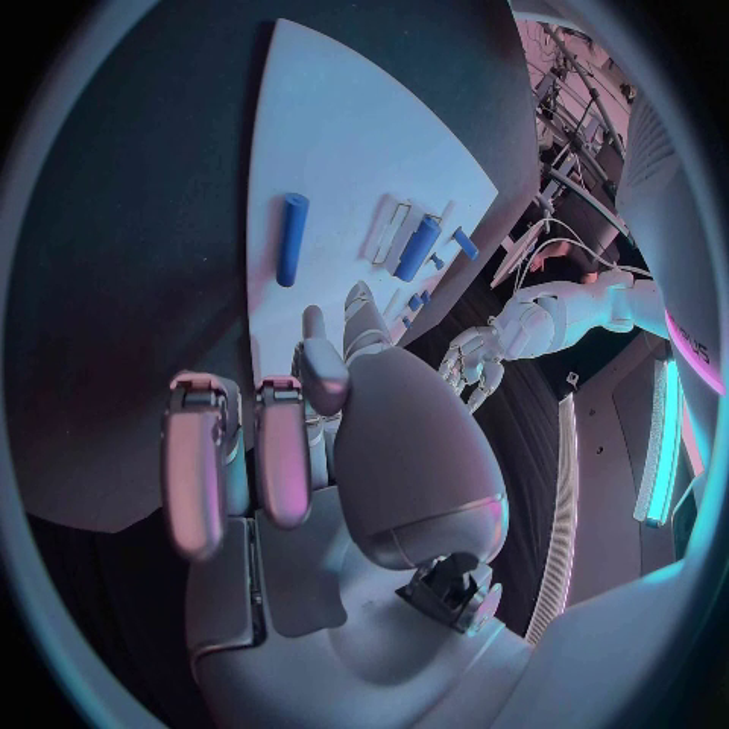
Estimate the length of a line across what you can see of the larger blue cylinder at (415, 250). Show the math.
Physical span: about 6.4 cm
Edge pixels: (399, 278), (436, 217)
Apparent span = sqrt((436 - 399)^2 + (278 - 217)^2) = 71 px
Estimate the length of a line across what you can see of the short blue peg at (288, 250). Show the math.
Physical span: about 4.9 cm
Edge pixels: (284, 286), (297, 193)
Apparent span = sqrt((297 - 284)^2 + (286 - 193)^2) = 94 px
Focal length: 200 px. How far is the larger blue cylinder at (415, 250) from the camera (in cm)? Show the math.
Distance from the camera = focal length * physical span / apparent span = 200 * 6.4 / 71 = 18.0 cm
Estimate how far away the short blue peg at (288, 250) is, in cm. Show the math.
Distance from the camera = focal length * physical span / apparent span = 200 * 4.9 / 94 = 10.4 cm
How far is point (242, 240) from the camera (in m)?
0.103
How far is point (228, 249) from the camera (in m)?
0.100
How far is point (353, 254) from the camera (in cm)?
17.5
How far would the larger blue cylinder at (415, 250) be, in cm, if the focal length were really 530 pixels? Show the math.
Distance from the camera = focal length * physical span / apparent span = 530 * 6.4 / 71 = 47.8 cm
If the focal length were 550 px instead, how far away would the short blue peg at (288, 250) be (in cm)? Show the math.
Distance from the camera = focal length * physical span / apparent span = 550 * 4.9 / 94 = 28.7 cm
